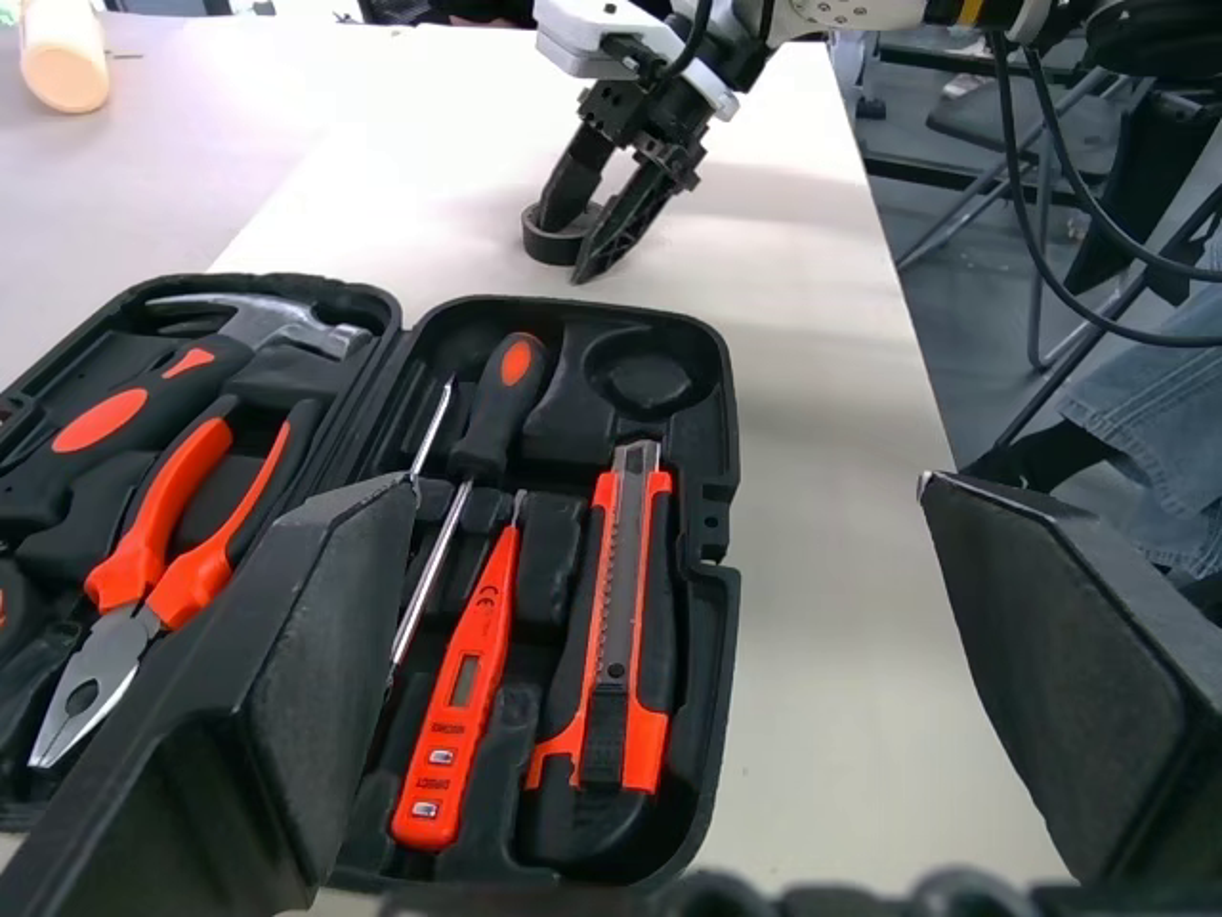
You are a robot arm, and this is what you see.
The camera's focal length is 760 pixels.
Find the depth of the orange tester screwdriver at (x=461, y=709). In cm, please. ~21.4 cm
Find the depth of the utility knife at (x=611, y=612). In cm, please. ~23.6 cm
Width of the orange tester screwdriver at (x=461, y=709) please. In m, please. ~0.018 m
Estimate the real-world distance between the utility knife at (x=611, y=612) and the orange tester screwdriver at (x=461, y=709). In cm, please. ~5.4 cm
